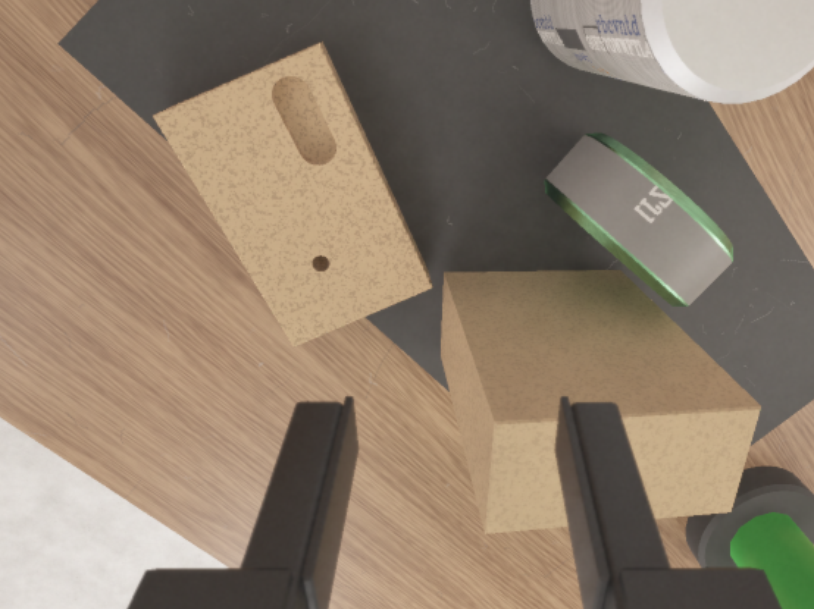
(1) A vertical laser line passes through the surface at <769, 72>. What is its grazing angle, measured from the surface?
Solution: approximately 90 deg
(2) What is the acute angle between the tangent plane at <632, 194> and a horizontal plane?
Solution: approximately 40 deg
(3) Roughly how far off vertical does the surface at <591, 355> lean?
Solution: approximately 0 deg
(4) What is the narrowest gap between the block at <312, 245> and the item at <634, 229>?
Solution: approximately 7 centimeters
